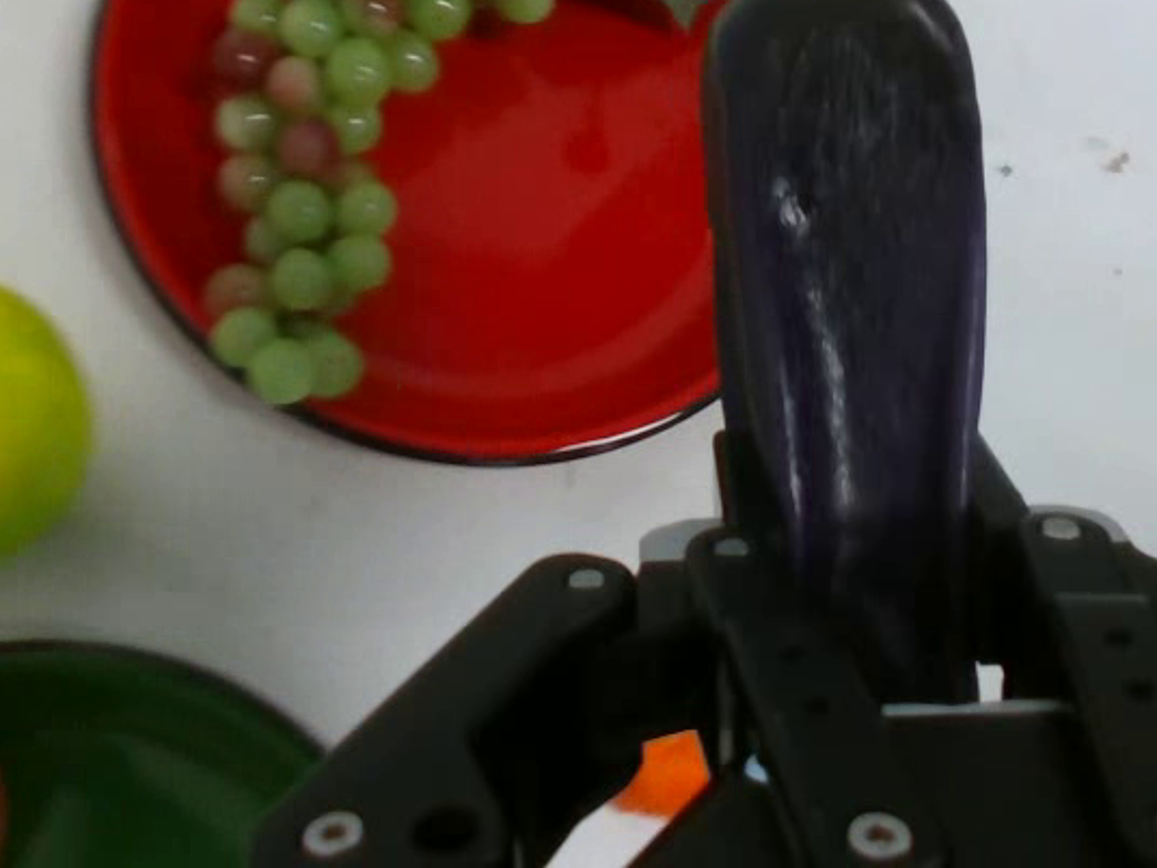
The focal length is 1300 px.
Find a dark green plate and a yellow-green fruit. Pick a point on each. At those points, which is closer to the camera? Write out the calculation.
Dark green plate: pixel (121, 750), depth ≈ 34.6 cm
Yellow-green fruit: pixel (3, 415), depth ≈ 31.4 cm
Depths: 31.4 < 34.6
Closer to the camera: yellow-green fruit
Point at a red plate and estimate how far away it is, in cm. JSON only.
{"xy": [532, 240], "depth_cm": 41.9}
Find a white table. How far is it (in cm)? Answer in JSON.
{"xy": [1114, 48], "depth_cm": 50.0}
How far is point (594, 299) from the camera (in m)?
0.419
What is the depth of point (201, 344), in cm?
37.9
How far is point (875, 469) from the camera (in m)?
0.163
